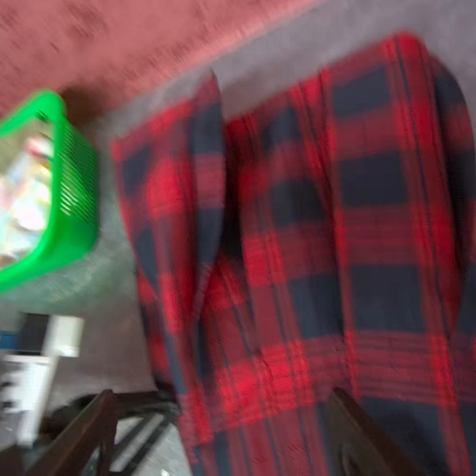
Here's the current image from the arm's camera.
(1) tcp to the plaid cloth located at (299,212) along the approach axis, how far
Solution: 15.8 centimeters
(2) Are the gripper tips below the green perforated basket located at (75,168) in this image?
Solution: yes
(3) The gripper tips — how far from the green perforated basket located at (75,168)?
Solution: 41.7 centimeters
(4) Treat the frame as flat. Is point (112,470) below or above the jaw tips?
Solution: below
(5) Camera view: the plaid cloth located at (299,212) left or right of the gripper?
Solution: right
